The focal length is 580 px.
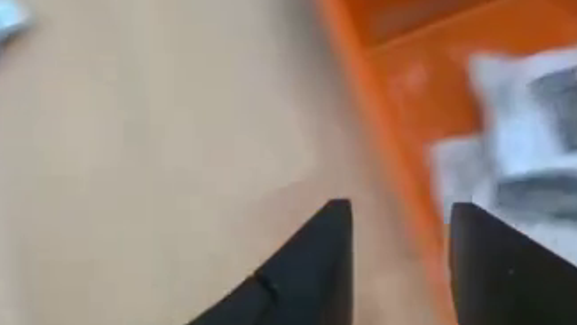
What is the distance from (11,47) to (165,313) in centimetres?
16.9

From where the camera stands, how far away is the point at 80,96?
296 millimetres

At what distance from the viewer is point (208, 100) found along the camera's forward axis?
11.11 inches

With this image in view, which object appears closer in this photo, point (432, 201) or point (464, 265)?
point (464, 265)

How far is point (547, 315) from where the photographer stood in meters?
0.064

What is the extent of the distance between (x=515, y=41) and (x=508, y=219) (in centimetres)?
8.8

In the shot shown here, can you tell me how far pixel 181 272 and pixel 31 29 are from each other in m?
0.161

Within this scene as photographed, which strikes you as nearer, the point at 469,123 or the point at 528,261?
the point at 528,261

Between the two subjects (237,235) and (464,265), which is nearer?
(464,265)

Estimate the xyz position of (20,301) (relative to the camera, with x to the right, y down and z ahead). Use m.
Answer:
(-0.116, 0.060, 0.263)

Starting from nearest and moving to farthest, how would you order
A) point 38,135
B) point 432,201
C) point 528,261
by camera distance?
1. point 528,261
2. point 432,201
3. point 38,135

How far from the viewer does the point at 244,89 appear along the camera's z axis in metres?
0.281

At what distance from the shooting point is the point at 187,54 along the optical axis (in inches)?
11.55

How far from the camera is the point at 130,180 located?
0.275 metres

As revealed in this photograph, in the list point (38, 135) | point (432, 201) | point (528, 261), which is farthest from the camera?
point (38, 135)

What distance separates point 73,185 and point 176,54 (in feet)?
0.262

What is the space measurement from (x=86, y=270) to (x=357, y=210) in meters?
0.122

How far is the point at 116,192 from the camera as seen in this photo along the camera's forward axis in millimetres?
274

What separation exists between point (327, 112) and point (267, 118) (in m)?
0.029

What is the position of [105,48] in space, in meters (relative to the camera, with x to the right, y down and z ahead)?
(-0.093, -0.059, 0.304)

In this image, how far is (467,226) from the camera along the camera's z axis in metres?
0.092

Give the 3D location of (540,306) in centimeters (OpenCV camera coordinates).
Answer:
(3.0, 1.7, 6.5)

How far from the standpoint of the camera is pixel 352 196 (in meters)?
0.252
